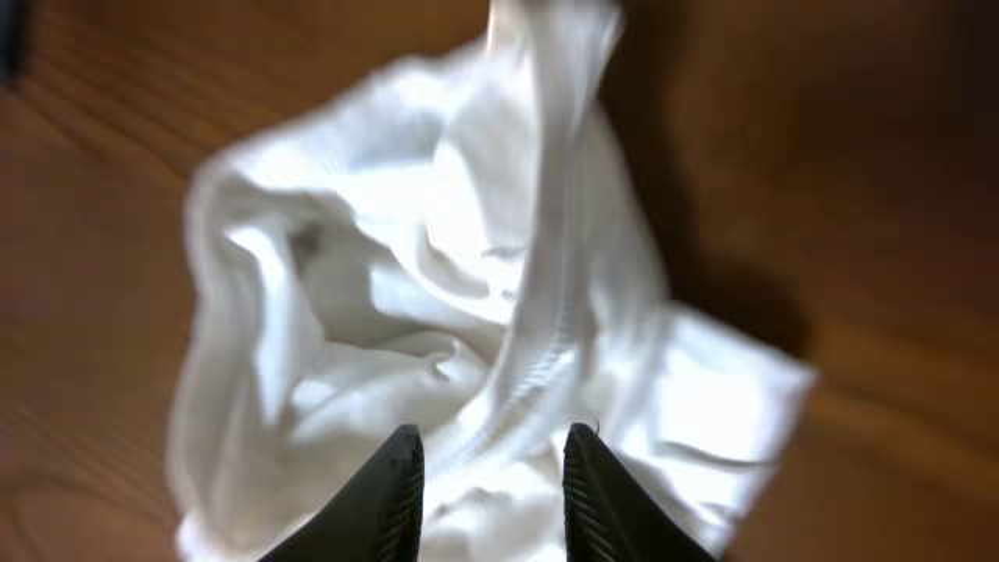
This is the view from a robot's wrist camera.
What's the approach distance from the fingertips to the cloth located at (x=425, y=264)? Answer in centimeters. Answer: roughly 9.7cm
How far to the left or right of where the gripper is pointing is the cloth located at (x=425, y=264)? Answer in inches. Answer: 1.0in to the left
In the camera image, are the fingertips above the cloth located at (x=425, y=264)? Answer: no
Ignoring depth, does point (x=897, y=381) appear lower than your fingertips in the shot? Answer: no
